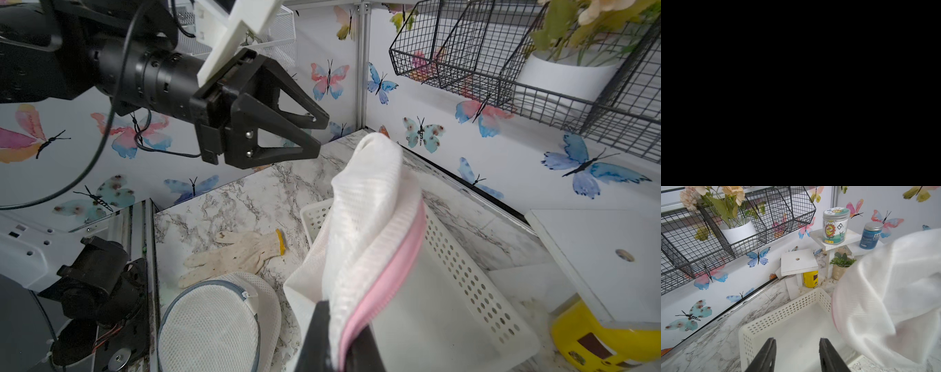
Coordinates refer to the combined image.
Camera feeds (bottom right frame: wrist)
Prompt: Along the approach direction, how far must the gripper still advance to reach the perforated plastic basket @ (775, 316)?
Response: 24.7 centimetres

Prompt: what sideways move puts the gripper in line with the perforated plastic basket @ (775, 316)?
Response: left by 8.3 centimetres

